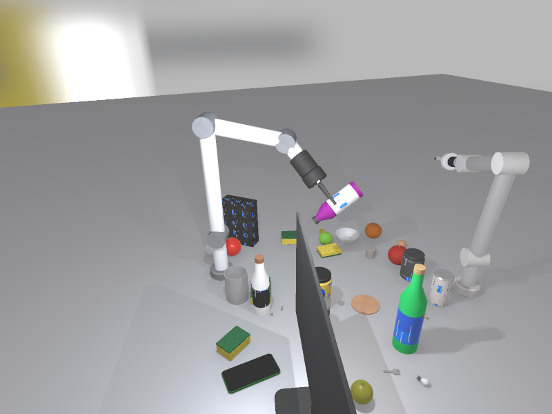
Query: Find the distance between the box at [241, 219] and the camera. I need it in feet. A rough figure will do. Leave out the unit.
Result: 5
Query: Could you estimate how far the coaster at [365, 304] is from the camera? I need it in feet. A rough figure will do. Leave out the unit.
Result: 4
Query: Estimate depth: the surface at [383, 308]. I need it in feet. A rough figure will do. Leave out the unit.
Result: 4
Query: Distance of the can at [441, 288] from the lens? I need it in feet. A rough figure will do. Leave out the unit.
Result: 4
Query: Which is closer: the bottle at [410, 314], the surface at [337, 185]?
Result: bottle at [410, 314]
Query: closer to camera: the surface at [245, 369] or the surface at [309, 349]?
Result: surface at [309, 349]
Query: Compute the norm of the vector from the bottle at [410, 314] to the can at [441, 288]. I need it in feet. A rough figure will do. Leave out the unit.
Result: 1
